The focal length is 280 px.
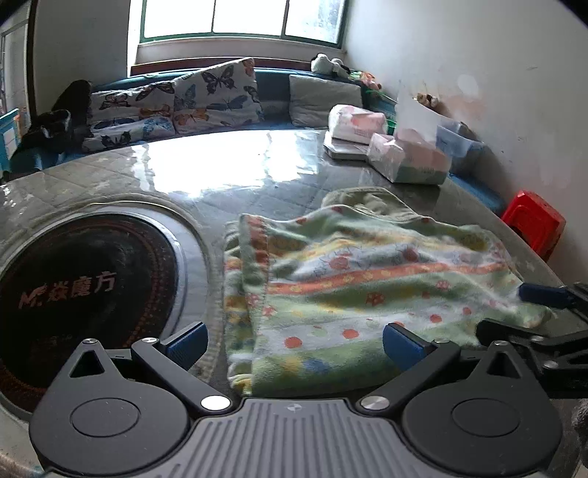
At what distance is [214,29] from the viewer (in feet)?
6.144

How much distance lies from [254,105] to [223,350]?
1.874 meters

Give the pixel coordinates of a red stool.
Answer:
[533,220]

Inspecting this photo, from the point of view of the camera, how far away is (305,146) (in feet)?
1.512

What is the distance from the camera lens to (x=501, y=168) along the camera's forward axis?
1.311m

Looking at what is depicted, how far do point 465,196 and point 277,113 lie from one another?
1.769 m

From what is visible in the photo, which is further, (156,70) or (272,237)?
(156,70)

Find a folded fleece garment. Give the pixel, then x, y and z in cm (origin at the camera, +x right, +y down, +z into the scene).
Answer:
(360,279), at (5.0, 1.8, 20.6)

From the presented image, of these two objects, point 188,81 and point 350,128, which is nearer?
point 350,128

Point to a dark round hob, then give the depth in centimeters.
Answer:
(81,294), 16.8 centimeters

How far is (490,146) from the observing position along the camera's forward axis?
1346 millimetres

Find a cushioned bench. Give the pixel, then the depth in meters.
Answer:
(274, 98), 1.778 meters

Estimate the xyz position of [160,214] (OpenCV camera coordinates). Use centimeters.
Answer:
(-14.4, -4.5, 26.1)

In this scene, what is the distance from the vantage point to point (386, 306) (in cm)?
19.5

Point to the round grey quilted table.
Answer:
[220, 176]

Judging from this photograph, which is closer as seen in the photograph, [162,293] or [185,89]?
[162,293]

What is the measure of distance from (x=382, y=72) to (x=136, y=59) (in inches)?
89.98

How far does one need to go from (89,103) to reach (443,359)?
2045mm

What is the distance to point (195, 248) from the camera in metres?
0.228

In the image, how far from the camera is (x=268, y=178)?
0.345m

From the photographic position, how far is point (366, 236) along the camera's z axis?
0.242 metres

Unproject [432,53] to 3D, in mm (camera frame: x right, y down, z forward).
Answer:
(1067, -1586, 1473)
